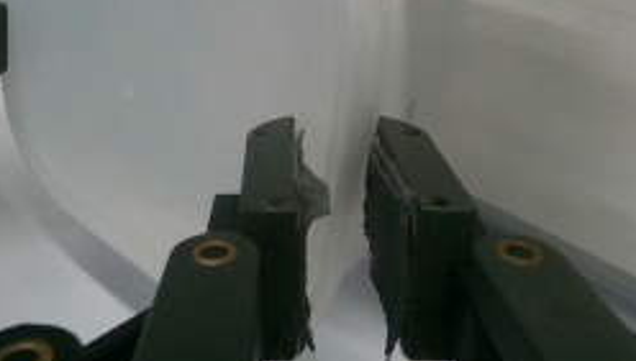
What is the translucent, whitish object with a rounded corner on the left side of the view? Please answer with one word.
Container
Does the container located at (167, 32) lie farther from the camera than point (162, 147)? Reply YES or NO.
NO.
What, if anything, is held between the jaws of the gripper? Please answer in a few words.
Nothing; the gap is empty.
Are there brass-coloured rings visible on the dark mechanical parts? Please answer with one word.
Yes
